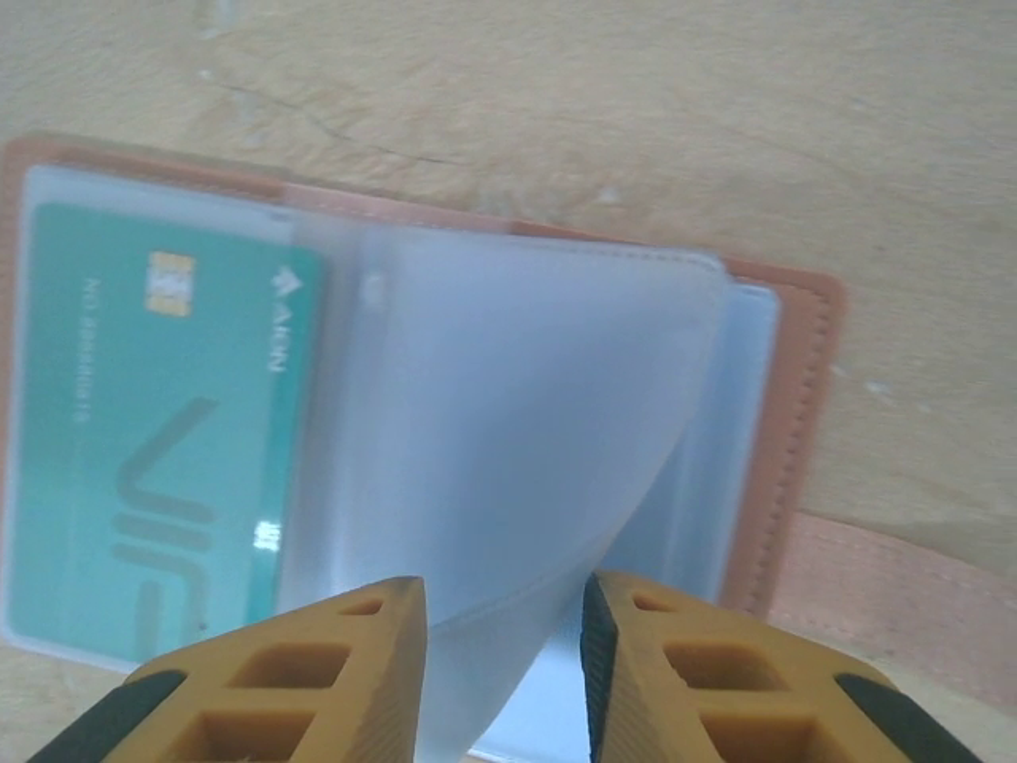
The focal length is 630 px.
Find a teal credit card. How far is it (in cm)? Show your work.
Position in the image: (167, 340)
Opposite edges: (114, 660), (179, 227)
Size in the image = √((179 − 114)² + (660 − 227)²) = 438 px
Actual size ≈ 8.6 cm
Distance from the camera = focal length × actual size ÷ size in the image = 630 × 8.6 ÷ 438 = 12.4 cm
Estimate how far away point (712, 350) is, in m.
0.09
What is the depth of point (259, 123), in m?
0.12
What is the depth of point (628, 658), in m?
0.07
